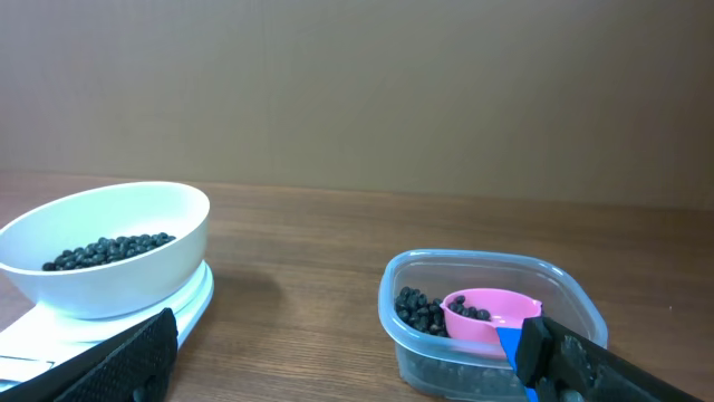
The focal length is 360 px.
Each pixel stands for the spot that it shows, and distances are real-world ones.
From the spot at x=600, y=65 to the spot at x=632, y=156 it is 160mm.
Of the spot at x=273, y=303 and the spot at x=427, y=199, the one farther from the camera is the spot at x=427, y=199.
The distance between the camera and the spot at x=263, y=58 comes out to 567mm.
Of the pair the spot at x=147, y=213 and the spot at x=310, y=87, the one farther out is the spot at x=310, y=87.
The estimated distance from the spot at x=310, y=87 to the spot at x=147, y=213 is 309mm.
